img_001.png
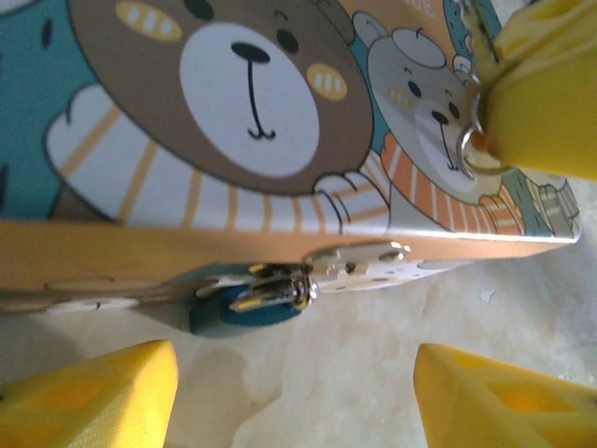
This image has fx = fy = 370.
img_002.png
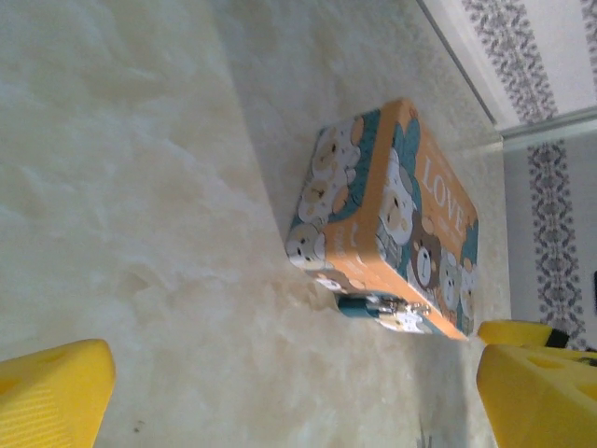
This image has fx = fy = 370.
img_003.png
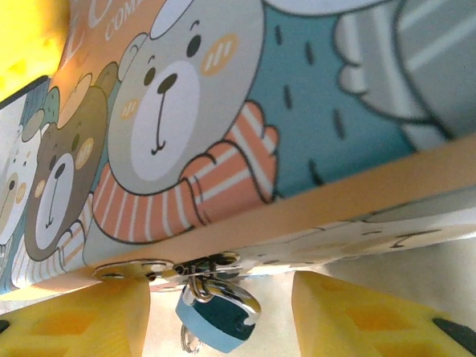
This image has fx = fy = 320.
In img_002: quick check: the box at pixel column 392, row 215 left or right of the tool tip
Right.
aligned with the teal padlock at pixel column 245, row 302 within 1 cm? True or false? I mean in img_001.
False.
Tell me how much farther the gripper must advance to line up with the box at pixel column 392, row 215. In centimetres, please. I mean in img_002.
13.4 cm.
